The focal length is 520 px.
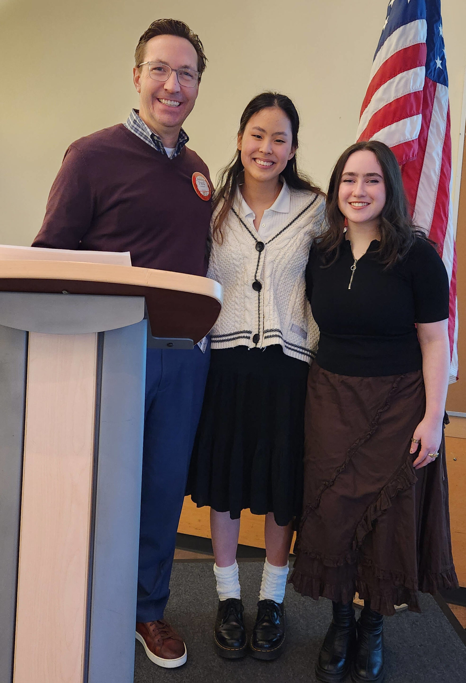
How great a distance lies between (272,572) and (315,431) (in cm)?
50

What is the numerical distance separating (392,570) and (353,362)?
0.56 meters

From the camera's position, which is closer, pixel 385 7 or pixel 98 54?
pixel 385 7

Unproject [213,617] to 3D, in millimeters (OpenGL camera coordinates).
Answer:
(-67, -961, -1826)

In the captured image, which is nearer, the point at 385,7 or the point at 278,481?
the point at 278,481

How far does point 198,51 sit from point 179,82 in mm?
149

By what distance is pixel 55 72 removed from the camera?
340cm

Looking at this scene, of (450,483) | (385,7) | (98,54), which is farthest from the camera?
(98,54)

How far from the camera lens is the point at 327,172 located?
2.78m

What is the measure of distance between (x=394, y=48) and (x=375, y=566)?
5.76 ft

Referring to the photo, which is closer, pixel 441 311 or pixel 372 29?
pixel 441 311

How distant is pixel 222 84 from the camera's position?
2.98 m

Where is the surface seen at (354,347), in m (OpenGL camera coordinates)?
(0.34, -0.02, -1.47)

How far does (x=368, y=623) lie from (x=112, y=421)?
121cm

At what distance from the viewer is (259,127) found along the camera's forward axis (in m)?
1.55

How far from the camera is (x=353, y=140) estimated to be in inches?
108

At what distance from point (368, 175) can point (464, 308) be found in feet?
3.15

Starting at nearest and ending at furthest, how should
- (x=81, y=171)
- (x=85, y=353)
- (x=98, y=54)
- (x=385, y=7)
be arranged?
(x=85, y=353)
(x=81, y=171)
(x=385, y=7)
(x=98, y=54)

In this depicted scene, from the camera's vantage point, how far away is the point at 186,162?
1.57 meters

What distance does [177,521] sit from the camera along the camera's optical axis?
1.55 meters

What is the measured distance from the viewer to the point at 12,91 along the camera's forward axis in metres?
3.53

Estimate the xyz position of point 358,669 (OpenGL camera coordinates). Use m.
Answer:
(0.36, -0.94, -1.51)

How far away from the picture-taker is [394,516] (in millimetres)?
1414
